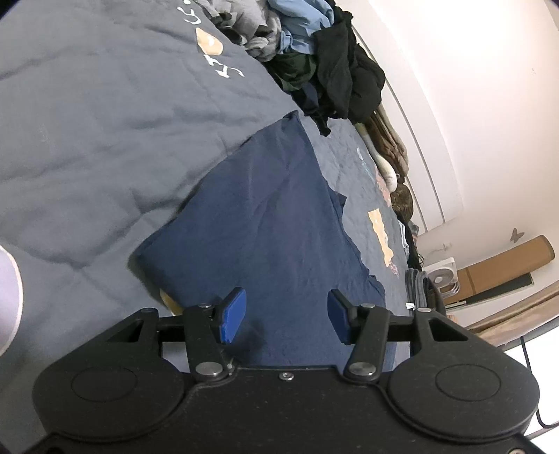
Seen from the camera, the grey bedspread located at (87, 147) lies at a depth of 12cm.
Measured from the camera, the surface at (431, 177) is 162cm away.
Checking the surface at (306, 271) against the surface at (97, 256), the one with less depth is the surface at (97, 256).
Ranking the surface at (379, 362) and the surface at (420, 26) by depth, the farther comes out as the surface at (420, 26).
The distance between the lens and the surface at (385, 174) is 139cm.
The depth at the surface at (375, 285) is 49cm.
The distance separating the surface at (375, 285) and the grey bedspread located at (87, 147) is roughly 50cm.
